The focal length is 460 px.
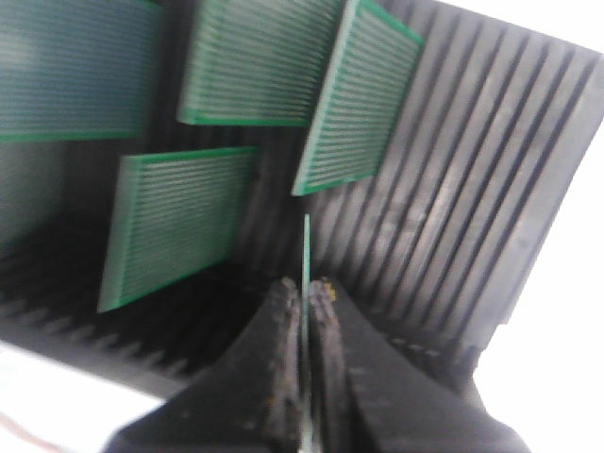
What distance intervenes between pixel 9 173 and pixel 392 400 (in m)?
0.193

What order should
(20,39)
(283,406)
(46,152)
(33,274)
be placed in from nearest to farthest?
(283,406), (20,39), (33,274), (46,152)

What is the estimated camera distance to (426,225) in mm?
217

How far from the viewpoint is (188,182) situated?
181 mm

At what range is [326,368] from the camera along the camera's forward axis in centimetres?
9.1

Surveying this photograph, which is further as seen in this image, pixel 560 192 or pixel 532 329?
pixel 532 329

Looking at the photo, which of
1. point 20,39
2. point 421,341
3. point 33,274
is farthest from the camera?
point 421,341

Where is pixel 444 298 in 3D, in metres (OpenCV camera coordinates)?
(0.069, 0.045, 0.226)

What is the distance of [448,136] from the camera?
203 millimetres

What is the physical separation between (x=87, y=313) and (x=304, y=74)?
126mm

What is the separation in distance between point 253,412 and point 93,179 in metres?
0.197

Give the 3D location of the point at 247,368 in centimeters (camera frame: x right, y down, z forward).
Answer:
(-0.9, 2.7, 7.7)

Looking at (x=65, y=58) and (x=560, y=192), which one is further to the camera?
(x=560, y=192)

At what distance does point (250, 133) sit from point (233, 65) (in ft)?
0.212

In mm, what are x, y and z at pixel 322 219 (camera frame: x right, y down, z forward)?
(9, 7, 222)

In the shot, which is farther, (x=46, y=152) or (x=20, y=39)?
(x=46, y=152)

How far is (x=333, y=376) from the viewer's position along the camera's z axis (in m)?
0.085

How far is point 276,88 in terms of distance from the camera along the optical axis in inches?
6.98

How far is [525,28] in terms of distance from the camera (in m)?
0.188

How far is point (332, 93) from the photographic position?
0.138 meters

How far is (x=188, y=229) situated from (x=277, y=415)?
13.6cm

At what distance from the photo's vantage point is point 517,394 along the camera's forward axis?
0.847 feet

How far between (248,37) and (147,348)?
116mm
